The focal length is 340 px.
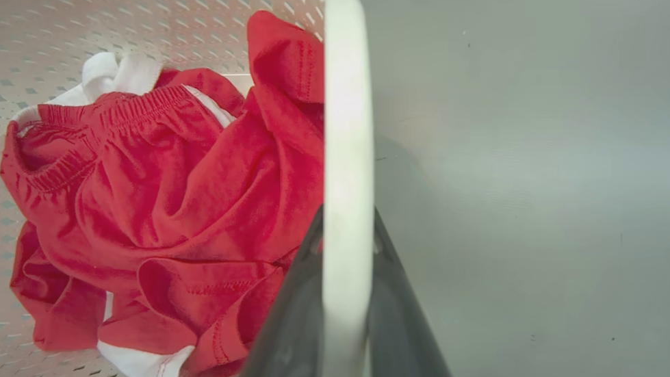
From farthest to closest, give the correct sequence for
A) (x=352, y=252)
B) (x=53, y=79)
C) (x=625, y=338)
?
(x=53, y=79)
(x=625, y=338)
(x=352, y=252)

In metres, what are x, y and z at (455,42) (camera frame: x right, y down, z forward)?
(0.080, -0.097, 0.222)

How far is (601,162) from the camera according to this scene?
0.19 metres

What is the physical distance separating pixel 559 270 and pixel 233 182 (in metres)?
0.20

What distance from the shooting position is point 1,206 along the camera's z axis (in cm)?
24.9

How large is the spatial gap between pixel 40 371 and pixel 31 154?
0.14 meters

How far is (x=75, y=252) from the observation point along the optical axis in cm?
23.2

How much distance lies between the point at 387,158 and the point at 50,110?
0.787ft

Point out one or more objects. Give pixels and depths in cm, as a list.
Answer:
- red clothes (162,189): 18.5 cm

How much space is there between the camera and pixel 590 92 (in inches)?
7.74

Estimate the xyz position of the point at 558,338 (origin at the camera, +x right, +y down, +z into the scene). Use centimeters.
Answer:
(13.4, 9.0, 18.8)

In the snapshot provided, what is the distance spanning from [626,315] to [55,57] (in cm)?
39.1

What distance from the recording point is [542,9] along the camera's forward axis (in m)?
0.21

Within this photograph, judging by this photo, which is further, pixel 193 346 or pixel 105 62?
pixel 105 62

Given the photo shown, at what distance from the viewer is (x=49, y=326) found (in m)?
0.21

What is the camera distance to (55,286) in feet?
0.80

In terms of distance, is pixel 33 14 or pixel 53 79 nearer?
pixel 33 14

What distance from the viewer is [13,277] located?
9.34 inches
